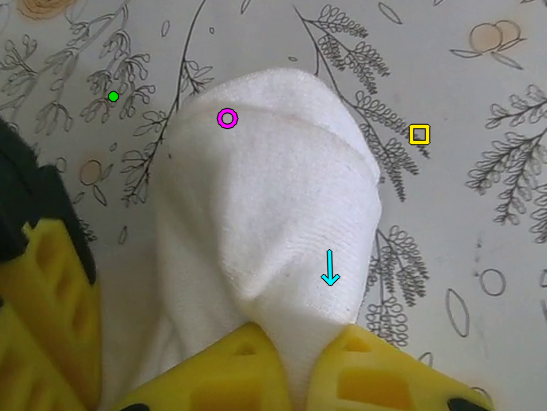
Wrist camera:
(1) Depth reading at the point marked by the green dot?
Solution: Approx. 16.1 cm
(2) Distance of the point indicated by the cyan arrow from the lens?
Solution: Approx. 8.0 cm
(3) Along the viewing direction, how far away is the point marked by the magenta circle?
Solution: Approx. 7.9 cm
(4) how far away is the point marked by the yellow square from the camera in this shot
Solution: Approx. 12.3 cm
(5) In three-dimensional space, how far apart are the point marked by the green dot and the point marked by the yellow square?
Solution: Approx. 10.8 cm
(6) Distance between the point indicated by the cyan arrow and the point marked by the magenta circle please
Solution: Approx. 3.5 cm
